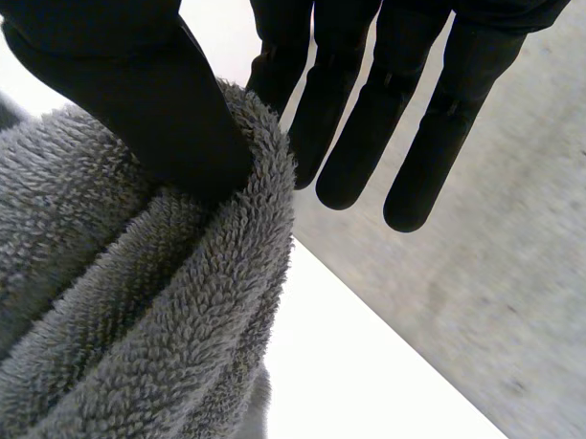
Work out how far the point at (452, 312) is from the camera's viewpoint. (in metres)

Estimated at 0.667 m.

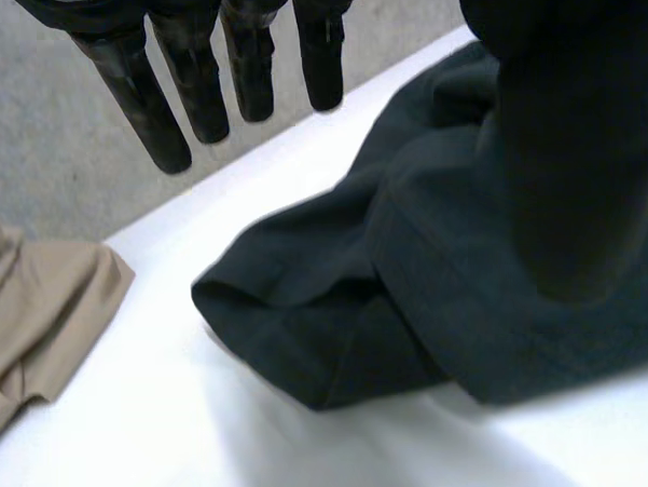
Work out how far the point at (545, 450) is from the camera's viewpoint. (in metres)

Estimated at 0.170 m.

